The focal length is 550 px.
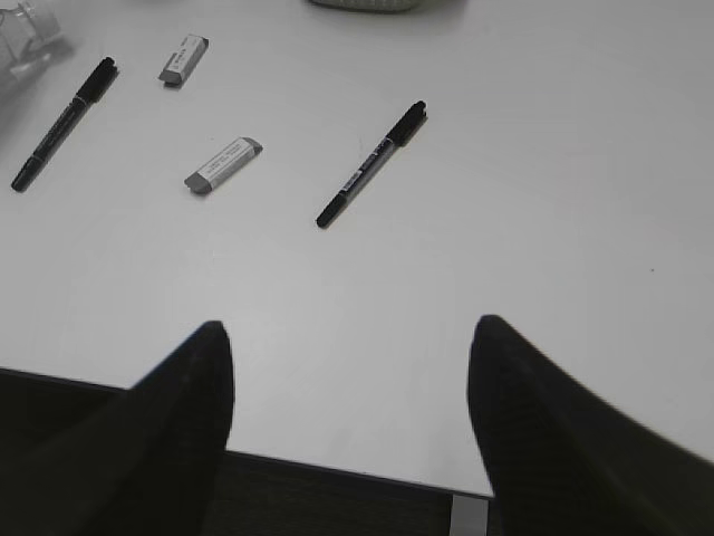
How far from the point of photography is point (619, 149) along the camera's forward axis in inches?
16.64

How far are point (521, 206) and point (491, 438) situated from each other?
1.023 feet

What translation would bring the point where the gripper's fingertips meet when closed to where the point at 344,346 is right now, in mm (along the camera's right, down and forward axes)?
(-8, 37, 224)

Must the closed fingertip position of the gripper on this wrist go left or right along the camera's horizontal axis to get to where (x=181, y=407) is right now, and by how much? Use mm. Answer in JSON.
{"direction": "left", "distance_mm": 27}

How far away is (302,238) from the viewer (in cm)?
38.5

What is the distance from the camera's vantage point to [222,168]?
0.41m

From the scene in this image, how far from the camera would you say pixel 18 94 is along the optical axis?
457 millimetres

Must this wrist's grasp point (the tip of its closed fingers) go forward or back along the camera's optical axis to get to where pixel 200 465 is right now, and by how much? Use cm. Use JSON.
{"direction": "back", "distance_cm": 2.3}

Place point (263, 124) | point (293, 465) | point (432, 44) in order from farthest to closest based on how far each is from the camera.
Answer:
point (432, 44), point (263, 124), point (293, 465)

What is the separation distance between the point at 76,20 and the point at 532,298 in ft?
1.53

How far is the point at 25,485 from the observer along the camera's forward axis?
65 mm

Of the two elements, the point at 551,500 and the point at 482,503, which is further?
the point at 482,503

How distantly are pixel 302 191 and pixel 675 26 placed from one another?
1.212ft

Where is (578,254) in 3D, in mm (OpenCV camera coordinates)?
(150, 4, 377)

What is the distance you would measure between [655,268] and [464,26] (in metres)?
0.27

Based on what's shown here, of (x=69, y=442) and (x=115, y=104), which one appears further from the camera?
(x=115, y=104)

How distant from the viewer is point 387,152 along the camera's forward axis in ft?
1.37

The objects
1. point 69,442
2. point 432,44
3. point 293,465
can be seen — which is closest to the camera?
point 69,442

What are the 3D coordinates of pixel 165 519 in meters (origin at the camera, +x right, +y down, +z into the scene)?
(-0.028, 0.040, 0.081)

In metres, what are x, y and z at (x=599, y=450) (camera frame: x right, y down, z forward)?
(0.031, 0.026, 0.072)

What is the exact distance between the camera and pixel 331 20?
501 mm

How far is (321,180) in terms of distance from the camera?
1.348ft

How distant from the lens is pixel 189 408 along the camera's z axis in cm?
9.2

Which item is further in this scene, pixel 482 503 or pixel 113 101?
pixel 113 101

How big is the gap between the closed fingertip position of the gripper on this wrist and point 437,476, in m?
0.22

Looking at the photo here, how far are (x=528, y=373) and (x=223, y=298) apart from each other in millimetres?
294

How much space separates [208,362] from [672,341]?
334mm
